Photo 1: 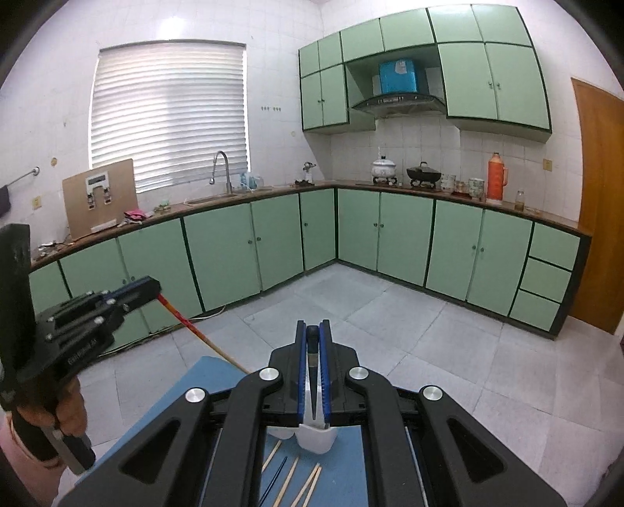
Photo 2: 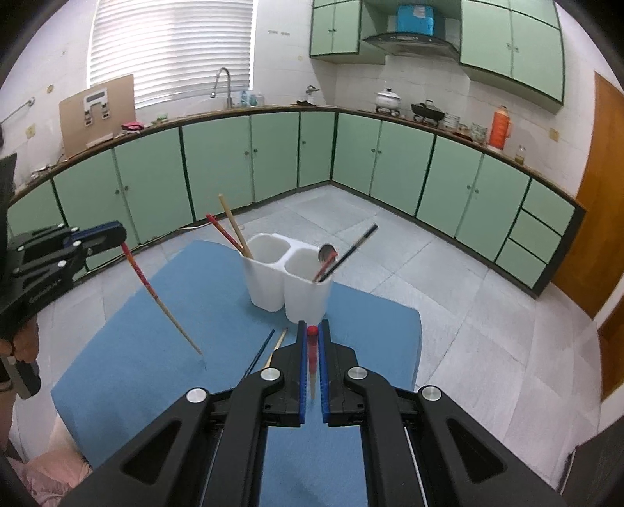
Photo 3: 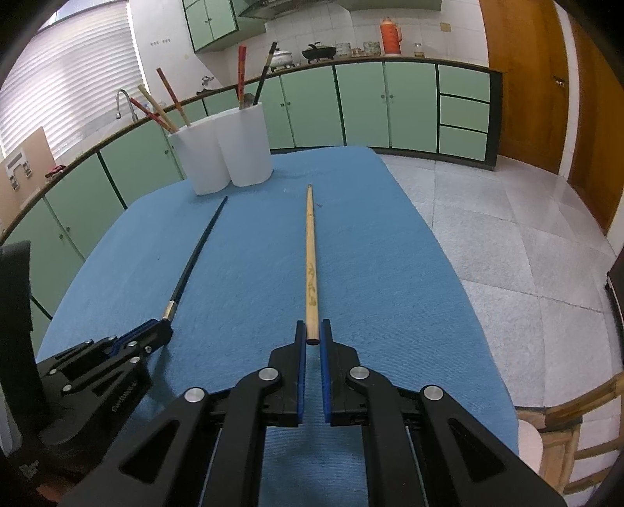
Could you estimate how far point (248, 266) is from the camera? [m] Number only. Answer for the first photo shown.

1.69

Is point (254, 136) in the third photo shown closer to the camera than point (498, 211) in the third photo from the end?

yes

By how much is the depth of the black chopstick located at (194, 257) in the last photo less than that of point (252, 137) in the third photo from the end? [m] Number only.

1.71

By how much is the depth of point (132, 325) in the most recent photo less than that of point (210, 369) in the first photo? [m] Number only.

0.35

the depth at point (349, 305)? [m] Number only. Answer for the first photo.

1.69

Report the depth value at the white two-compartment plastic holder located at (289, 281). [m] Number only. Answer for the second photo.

0.35

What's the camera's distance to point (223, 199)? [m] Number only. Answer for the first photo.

1.50

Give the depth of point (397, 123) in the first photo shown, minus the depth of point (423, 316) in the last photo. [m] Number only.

1.78

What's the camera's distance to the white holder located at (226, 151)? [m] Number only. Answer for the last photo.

0.31

